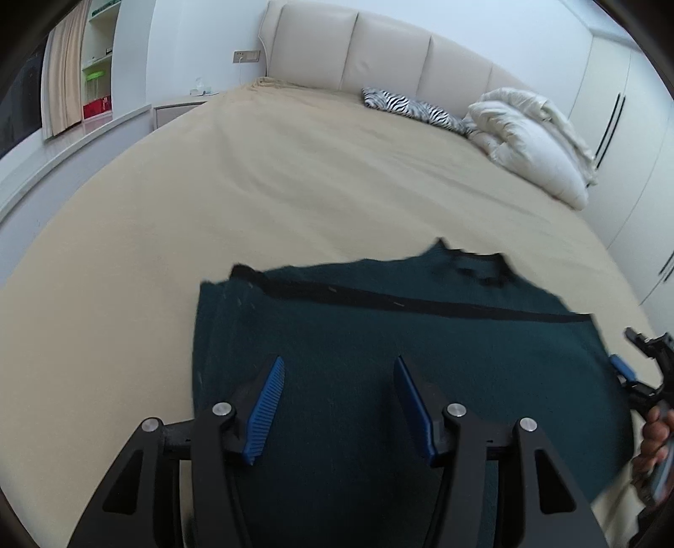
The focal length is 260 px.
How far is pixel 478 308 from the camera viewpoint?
8.07 inches

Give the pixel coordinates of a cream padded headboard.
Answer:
(378,55)

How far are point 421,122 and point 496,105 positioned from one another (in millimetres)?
442

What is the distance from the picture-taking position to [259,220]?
23.1 centimetres

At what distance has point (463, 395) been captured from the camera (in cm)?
14.7

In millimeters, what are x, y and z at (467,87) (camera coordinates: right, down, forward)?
(863, -1358, 1188)

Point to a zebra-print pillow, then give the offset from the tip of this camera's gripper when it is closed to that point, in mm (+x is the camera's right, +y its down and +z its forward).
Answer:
(409,104), offset (387, -1048, 996)

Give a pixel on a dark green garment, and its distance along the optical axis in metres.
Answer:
(378, 337), 0.163 metres

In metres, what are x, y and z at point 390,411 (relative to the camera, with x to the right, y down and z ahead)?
(0.028, 0.069, 0.132)

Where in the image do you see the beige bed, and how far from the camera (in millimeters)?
(295, 177), 306 millimeters

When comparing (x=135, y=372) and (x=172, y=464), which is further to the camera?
(x=135, y=372)

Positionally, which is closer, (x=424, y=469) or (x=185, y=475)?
(x=185, y=475)

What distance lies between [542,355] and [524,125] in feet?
3.85

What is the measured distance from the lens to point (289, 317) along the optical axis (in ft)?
0.52

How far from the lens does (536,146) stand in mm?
751

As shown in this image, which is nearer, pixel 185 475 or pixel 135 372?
pixel 185 475

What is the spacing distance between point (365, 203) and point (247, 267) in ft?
0.58

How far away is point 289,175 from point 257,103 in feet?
1.90

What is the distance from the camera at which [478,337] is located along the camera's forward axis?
0.18 metres

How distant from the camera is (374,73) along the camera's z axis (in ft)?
3.94

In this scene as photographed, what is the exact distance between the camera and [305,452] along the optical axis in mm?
110
